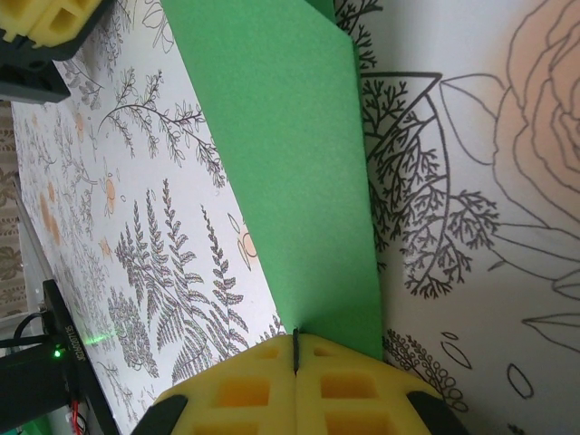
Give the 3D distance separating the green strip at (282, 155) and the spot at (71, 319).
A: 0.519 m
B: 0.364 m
B

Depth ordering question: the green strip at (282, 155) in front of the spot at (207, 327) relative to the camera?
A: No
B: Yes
B

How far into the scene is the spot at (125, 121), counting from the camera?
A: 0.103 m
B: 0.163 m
B

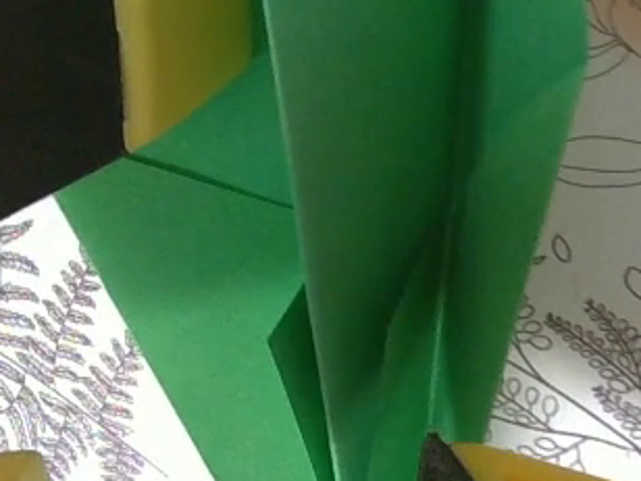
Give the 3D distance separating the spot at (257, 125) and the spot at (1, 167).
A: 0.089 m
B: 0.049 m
B

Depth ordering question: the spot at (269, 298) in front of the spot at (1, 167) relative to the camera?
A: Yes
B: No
B

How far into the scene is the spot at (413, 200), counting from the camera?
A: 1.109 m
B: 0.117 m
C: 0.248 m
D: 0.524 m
B

